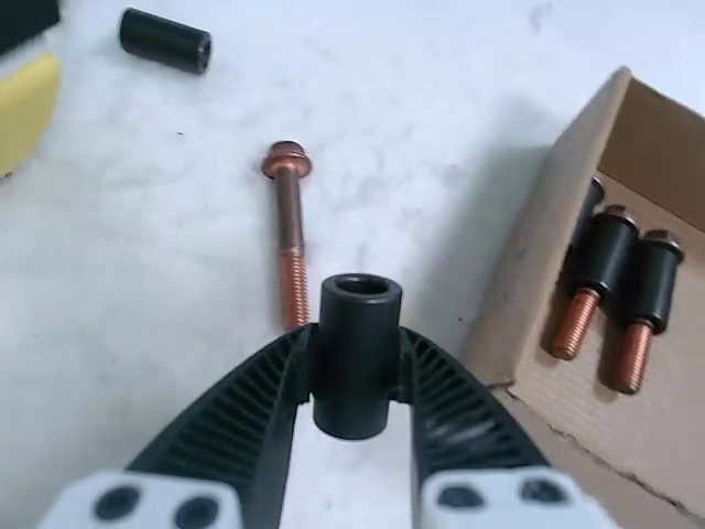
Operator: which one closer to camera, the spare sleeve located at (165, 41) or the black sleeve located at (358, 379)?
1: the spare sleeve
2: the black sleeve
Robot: 2
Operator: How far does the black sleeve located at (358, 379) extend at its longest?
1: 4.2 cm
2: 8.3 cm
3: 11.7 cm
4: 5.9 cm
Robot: 1
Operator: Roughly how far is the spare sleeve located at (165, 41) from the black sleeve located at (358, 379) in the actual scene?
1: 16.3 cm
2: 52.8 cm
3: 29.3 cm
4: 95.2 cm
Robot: 1
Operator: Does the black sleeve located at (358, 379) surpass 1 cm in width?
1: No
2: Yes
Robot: 2
